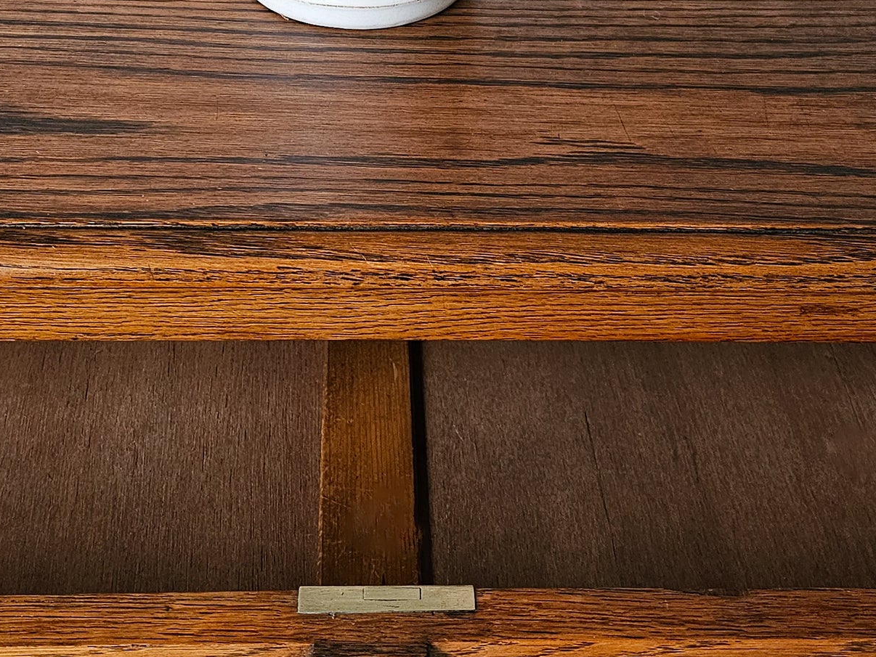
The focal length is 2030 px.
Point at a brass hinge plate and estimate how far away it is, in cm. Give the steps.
Pixel: (386, 599)
Endpoints: (299, 599), (474, 599)
Apparent size = 474 - 299 = 175 px
Real size ~ 7.0 cm
Depth = focal length * real size / apparent size = 2030 * 7.0 / 175 = 81.2 cm
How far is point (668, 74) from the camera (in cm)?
91.2
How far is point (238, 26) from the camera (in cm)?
94.3
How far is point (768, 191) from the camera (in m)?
0.836
